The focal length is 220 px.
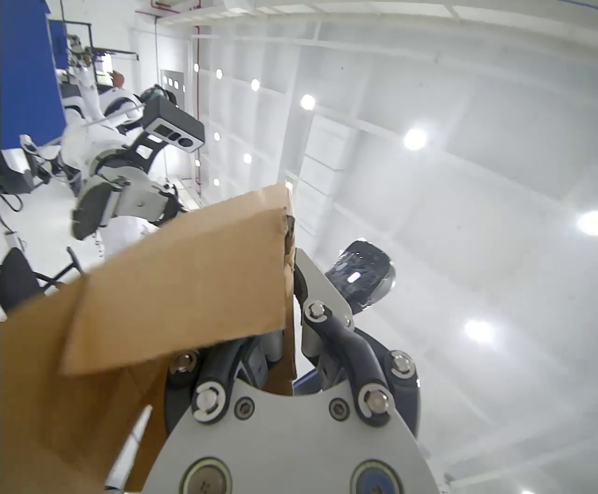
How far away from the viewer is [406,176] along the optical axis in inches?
179.26

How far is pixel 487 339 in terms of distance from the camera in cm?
358.6

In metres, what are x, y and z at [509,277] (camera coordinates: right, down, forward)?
(3.788, 0.430, 3.677)

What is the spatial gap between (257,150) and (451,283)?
6032 mm

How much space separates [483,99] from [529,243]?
250.4 cm

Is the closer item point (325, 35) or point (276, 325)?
point (276, 325)

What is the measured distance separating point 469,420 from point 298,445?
5.607 m

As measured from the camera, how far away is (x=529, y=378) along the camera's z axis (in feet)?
10.158

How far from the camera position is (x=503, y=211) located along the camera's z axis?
3599 mm

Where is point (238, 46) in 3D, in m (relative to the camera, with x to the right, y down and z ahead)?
(-1.556, -6.029, 6.208)

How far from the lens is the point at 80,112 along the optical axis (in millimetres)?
1672

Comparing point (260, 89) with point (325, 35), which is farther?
point (260, 89)

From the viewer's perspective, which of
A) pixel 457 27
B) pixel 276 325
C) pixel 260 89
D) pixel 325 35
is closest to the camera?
pixel 276 325

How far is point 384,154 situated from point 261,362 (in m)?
5.518

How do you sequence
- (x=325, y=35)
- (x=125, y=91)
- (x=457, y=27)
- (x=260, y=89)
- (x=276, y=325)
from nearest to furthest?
(x=276, y=325) < (x=125, y=91) < (x=457, y=27) < (x=325, y=35) < (x=260, y=89)

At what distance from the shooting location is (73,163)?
1.002 feet

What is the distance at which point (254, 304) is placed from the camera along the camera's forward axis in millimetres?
82

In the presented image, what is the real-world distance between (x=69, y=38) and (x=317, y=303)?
331.8 cm

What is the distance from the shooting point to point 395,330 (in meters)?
4.655

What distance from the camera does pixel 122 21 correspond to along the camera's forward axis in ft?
16.158

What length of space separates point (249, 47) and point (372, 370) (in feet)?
27.717

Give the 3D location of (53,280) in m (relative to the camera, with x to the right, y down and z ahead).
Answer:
(-1.488, 0.172, 1.302)

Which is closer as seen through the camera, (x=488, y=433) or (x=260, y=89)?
(x=488, y=433)
